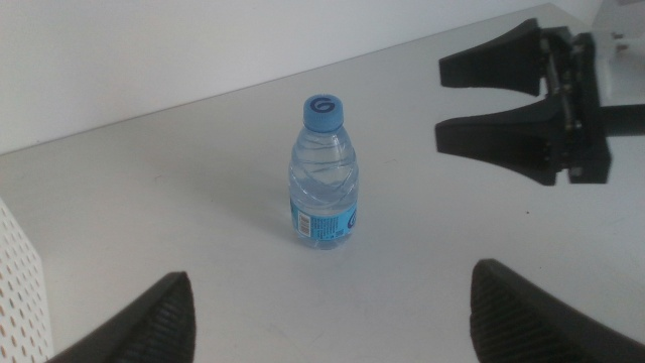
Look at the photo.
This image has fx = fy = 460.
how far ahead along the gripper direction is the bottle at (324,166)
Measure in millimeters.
261 millimeters

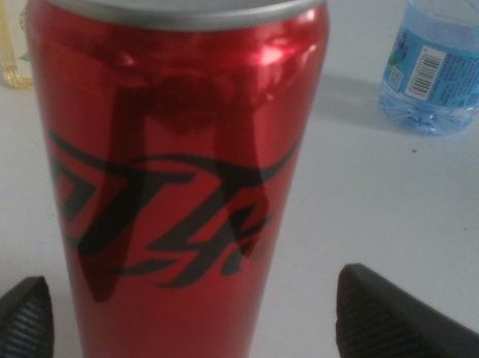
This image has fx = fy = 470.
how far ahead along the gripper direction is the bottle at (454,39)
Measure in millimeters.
191 millimeters

